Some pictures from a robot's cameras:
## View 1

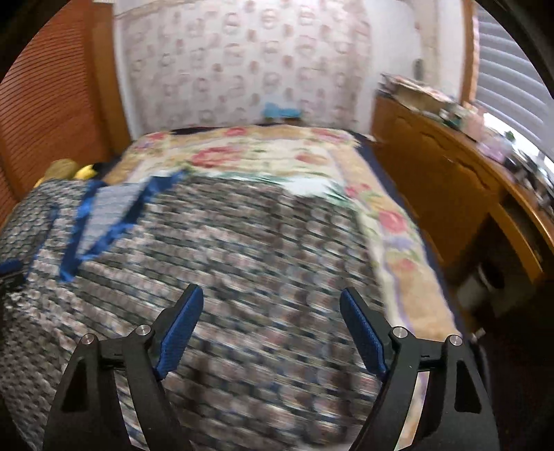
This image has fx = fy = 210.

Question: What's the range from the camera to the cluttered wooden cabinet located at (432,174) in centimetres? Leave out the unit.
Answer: 95.3

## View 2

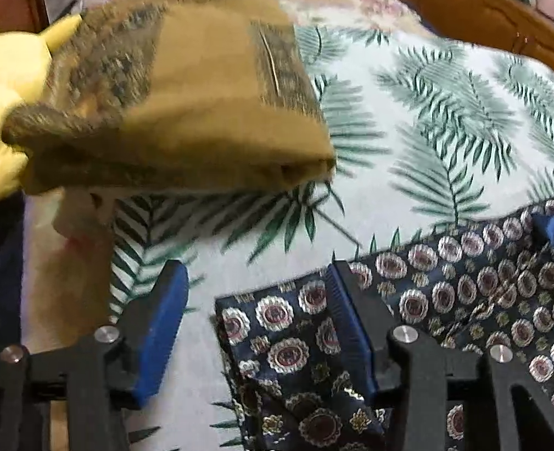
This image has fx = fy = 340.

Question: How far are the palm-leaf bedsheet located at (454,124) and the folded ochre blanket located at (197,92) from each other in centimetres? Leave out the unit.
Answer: 21.8

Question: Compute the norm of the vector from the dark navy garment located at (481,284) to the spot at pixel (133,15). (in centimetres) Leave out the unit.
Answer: 26.8

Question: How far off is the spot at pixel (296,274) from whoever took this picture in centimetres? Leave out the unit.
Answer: 16.1

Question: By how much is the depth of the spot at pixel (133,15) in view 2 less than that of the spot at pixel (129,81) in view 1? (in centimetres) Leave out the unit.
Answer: 118.8

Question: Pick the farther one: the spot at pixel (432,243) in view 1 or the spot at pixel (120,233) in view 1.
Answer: spot at pixel (432,243) in view 1

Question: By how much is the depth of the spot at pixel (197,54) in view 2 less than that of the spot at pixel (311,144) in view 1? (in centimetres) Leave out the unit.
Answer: 88.9

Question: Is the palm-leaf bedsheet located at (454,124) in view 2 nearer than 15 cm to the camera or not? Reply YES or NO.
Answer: NO

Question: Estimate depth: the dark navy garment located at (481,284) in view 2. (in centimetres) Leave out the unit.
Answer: 15.3

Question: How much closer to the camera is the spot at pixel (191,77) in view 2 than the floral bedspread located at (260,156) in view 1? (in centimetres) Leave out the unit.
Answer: 80.0

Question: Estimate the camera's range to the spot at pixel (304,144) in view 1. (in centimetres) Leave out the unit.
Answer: 104.8

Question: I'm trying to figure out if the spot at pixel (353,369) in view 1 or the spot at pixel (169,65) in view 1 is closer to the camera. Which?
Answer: spot at pixel (353,369) in view 1

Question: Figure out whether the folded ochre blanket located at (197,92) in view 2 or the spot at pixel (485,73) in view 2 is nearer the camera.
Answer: folded ochre blanket located at (197,92) in view 2

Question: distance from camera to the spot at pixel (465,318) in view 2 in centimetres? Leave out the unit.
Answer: 14.2

